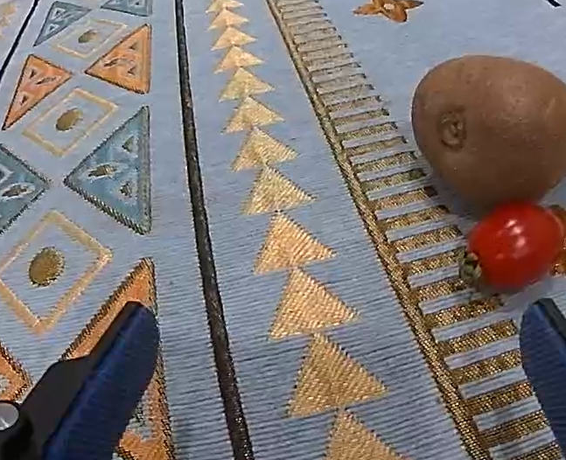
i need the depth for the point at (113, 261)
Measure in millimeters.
approximately 198 mm
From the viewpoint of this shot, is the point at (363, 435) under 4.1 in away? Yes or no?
no
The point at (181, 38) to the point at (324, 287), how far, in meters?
approximately 0.202 m
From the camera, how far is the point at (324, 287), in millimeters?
approximately 178 mm
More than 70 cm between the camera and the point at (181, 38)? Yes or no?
no
